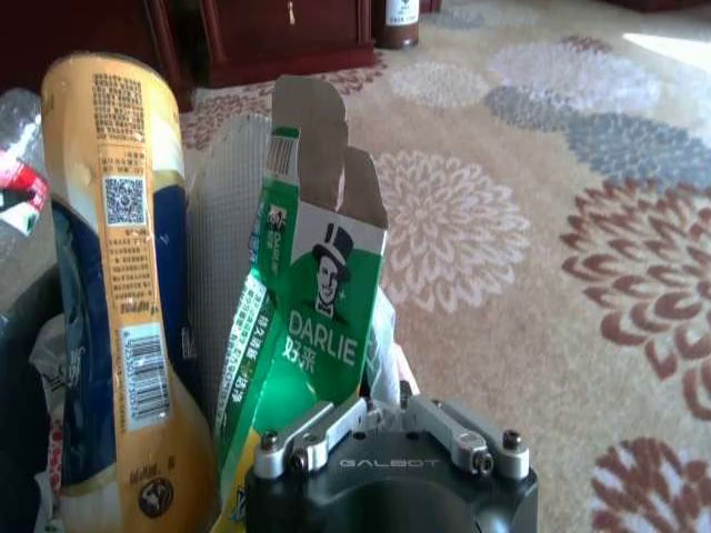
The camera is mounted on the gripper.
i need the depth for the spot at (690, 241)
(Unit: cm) 70.6
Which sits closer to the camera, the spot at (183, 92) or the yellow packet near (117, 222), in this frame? yellow packet near (117, 222)
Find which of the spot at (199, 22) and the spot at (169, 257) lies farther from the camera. spot at (199, 22)
